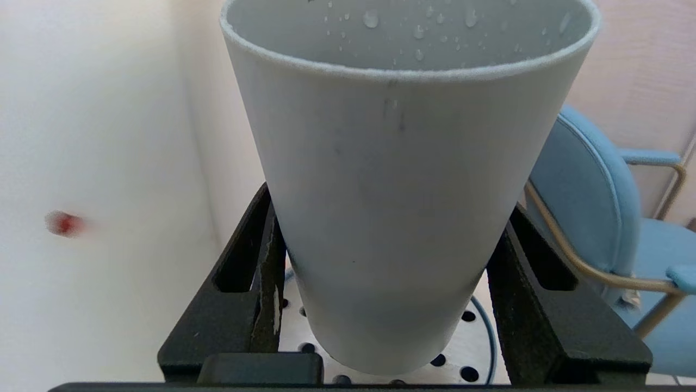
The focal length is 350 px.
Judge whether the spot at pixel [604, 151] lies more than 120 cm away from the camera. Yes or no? No
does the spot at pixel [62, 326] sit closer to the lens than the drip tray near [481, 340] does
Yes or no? Yes
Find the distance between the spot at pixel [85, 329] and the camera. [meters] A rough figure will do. About 0.14 m
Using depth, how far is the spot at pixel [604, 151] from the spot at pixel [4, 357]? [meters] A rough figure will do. About 0.63 m
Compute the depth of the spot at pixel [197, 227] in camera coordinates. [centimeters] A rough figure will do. About 15 cm
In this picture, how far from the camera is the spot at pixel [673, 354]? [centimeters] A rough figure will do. About 62 cm
